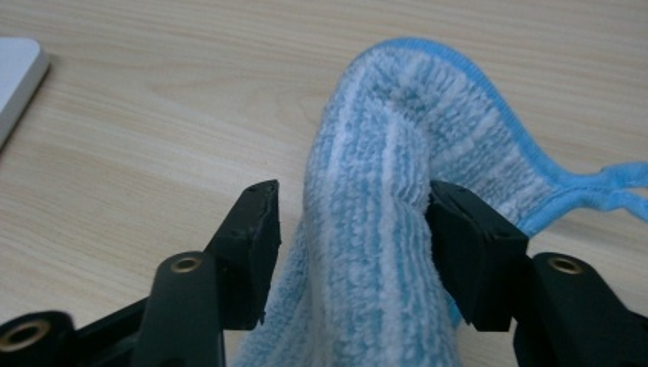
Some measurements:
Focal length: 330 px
Operator: Estimate how far from the lens the cloth at [398, 138] is.
Robot: The camera sees the cloth at [398, 138] at a depth of 9.7 centimetres.
Operator: Which of pixel [48, 196] and pixel [97, 45] is the camera farther from?
Robot: Ranking pixel [48, 196] and pixel [97, 45] by depth, the farther comes out as pixel [97, 45].
Operator: Tell me how far into the scene pixel [558, 80] sits, measured from the camera.
Robot: The picture puts pixel [558, 80] at a depth of 19.3 centimetres.
Operator: Looking from the camera, how much further away is pixel [563, 61] than pixel [265, 214]?
Robot: Taking pixel [265, 214] as the reference, pixel [563, 61] is farther away by 12.1 centimetres.
Operator: At what distance from the camera does pixel [505, 84] appear?
Robot: The picture puts pixel [505, 84] at a depth of 19.2 centimetres.
